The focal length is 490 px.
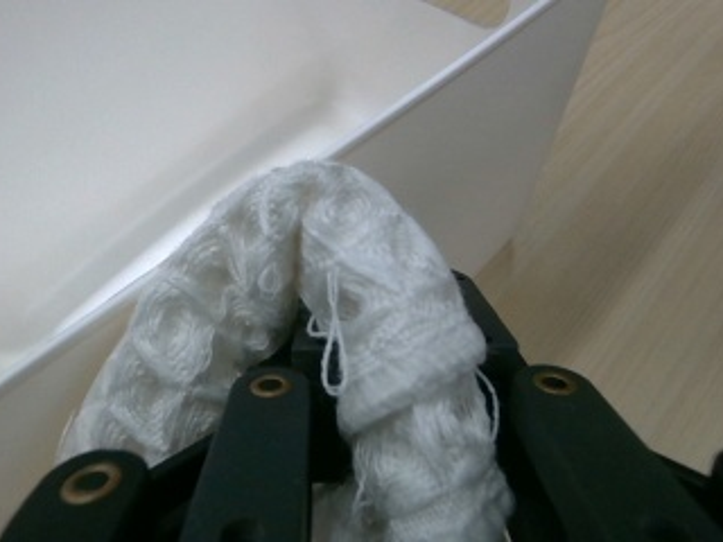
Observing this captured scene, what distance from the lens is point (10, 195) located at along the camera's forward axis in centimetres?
27.6

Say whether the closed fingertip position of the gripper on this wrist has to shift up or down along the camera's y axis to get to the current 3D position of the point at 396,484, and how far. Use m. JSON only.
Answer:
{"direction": "down", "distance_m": 0.022}

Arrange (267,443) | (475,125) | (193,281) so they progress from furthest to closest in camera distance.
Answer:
(475,125) → (193,281) → (267,443)

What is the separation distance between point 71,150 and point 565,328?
0.292 m

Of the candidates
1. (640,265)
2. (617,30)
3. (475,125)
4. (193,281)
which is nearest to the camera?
(193,281)

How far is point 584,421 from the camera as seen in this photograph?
6.6 cm

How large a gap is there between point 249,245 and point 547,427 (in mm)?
53

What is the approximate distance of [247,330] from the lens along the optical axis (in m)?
0.087

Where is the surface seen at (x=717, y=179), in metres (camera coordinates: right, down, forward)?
(0.186, -0.048, 0.261)

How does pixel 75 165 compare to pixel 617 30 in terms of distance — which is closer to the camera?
pixel 75 165

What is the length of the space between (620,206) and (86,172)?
30.5cm

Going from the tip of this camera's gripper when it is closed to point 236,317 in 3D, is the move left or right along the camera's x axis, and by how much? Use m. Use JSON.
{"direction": "left", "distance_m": 0.028}

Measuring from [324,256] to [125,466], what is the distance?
4.0 centimetres

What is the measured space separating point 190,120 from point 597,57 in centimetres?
26.6

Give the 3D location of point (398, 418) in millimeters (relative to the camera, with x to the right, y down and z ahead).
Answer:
(5, 21, 70)

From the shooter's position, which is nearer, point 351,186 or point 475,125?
point 351,186

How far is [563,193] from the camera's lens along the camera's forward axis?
0.875ft

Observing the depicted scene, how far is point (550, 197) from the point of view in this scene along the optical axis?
266 millimetres

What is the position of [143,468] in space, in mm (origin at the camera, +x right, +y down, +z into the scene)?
(-27, 25, 60)

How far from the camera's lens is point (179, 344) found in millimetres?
83

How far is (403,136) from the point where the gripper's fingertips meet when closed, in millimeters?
40

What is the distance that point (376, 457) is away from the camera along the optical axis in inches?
2.73

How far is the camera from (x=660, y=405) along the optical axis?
0.204 m

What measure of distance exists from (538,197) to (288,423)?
235 mm

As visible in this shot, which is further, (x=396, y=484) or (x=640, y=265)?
(x=640, y=265)

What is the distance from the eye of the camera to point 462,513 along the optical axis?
6.5cm

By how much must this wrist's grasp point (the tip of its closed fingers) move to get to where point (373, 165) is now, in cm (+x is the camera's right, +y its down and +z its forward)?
(-0.3, -3.2, 0.2)
